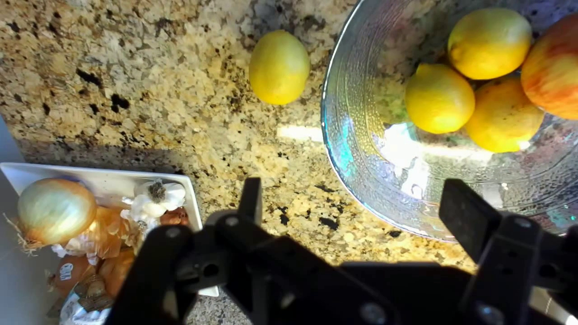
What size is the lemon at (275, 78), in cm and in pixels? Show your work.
Real span: about 6.7 cm
Opposite edges: (268, 103), (289, 33)
Apparent span = sqrt((289 - 268)^2 + (103 - 33)^2) = 73 px
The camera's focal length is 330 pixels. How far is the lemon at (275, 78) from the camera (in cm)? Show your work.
Distance from the camera = focal length * real span / apparent span = 330 * 6.7 / 73 = 30.3 cm
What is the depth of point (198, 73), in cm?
36.8
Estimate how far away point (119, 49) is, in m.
0.36
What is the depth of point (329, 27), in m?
0.32
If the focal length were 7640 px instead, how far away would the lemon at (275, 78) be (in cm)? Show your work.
Distance from the camera = focal length * real span / apparent span = 7640 * 6.7 / 73 = 701.2 cm
